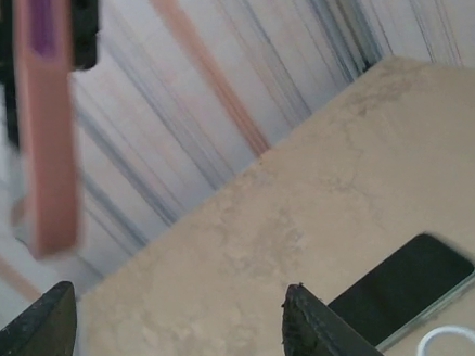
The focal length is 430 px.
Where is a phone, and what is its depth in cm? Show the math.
Pixel: (424, 274)
Opposite edges: (383, 261), (425, 316)
Apparent size = √((425 − 383)² + (316 − 261)²) = 69 px
True size ≈ 7.0 cm
Distance = focal length × true size / apparent size = 430 × 7.0 / 69 = 43.6 cm
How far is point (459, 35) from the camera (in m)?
0.585
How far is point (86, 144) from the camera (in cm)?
74.8
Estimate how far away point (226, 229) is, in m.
0.666
